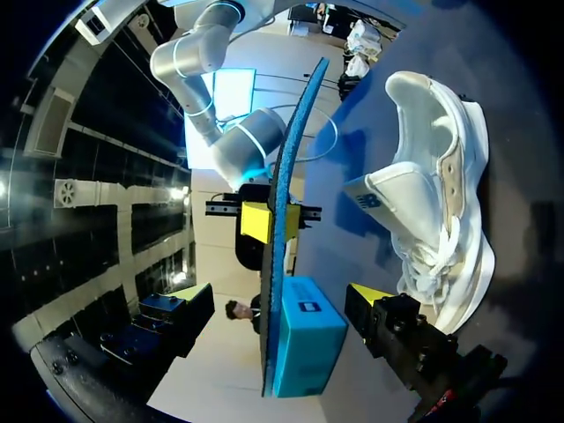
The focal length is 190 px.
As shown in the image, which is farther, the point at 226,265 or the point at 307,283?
the point at 226,265

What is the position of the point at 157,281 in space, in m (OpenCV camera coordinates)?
(-3.696, 1.975, 4.459)

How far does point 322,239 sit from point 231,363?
212.2 centimetres

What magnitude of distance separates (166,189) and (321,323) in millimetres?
5645

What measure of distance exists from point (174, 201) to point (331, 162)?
226.15 inches

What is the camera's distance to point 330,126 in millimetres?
647

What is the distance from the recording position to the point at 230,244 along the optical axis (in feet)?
8.000

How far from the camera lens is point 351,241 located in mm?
435

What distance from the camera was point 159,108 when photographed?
3.684 meters

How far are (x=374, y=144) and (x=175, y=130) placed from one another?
6.015m

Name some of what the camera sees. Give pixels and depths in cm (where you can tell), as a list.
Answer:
- shoe [436,194]: 8.7 cm
- insole [284,221]

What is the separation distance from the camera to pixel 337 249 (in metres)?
0.513

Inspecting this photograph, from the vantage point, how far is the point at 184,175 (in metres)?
5.490

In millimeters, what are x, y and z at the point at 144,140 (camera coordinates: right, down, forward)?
(-3400, -1891, 3486)

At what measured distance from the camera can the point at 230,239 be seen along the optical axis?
2.417 meters

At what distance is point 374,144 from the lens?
1.147 ft

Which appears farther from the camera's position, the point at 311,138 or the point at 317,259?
the point at 311,138

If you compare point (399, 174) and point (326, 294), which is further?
point (326, 294)
